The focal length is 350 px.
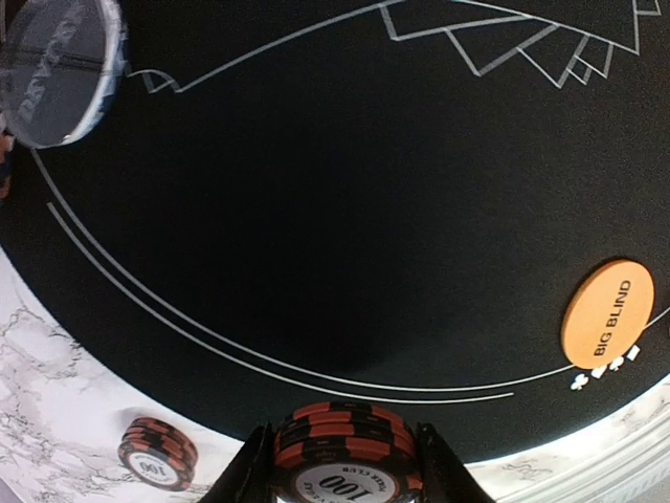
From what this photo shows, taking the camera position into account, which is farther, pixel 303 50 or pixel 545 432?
pixel 545 432

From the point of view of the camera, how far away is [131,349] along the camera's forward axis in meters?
0.125

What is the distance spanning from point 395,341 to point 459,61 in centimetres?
9.2

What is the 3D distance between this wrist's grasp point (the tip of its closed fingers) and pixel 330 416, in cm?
2.3

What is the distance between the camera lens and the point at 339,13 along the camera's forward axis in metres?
0.083

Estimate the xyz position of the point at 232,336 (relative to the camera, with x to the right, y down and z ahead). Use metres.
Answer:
(-0.039, 0.028, 0.120)

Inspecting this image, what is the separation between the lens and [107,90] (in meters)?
0.086

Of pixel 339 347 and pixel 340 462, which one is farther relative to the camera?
pixel 339 347

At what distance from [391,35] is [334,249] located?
66 mm

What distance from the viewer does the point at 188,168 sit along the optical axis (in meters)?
0.100

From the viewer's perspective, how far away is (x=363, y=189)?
10.1 centimetres

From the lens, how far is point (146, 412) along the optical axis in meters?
0.141

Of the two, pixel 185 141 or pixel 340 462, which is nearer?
pixel 340 462

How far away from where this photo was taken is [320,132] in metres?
0.096

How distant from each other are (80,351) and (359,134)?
154 millimetres

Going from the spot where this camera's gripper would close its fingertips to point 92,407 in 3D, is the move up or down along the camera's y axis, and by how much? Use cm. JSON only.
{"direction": "down", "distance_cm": 2.5}

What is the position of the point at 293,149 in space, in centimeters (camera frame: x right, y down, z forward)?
(-1.4, -3.1, 9.8)

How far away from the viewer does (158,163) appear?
3.90 inches

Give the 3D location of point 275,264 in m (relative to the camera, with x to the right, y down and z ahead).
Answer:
(-0.021, 0.002, 0.110)

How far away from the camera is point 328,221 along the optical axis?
0.105m

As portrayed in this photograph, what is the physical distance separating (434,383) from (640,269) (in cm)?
9.5

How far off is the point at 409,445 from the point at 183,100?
114mm

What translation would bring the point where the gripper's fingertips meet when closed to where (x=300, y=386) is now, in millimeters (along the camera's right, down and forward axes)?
(-16, -5, 35)

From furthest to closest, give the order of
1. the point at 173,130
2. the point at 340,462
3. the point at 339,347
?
the point at 339,347
the point at 173,130
the point at 340,462

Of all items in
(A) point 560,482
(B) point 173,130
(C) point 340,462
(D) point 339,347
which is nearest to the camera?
(C) point 340,462

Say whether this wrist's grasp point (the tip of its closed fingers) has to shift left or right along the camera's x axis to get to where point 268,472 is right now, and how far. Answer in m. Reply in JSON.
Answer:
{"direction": "left", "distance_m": 0.020}
